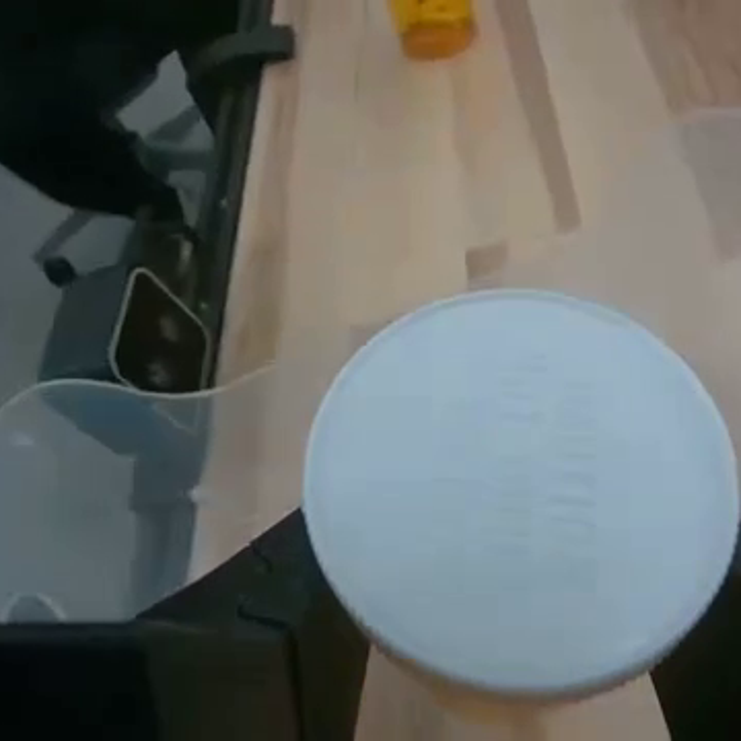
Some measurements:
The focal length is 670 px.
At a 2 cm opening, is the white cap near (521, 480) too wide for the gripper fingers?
yes
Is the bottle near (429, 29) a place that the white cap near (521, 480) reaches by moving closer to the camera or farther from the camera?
farther
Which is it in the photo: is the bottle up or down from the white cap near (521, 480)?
up
